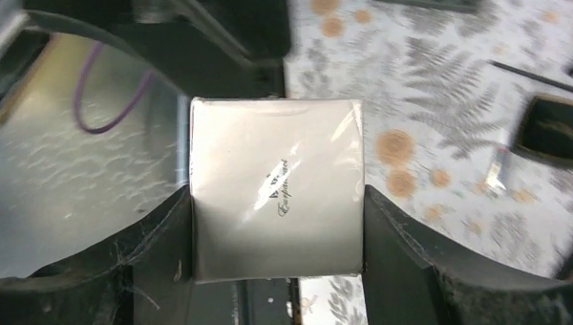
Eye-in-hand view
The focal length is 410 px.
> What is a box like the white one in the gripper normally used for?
It is used to package and protect a product.
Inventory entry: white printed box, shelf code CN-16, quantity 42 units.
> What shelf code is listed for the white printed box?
CN-16
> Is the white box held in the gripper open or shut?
Shut
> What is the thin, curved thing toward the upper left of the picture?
A purple cord or loop
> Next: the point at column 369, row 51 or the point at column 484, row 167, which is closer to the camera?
point at column 484, row 167
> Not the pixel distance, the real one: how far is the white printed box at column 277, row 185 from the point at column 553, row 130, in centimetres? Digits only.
37.6
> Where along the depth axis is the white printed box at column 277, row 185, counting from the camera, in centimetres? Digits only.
12.9
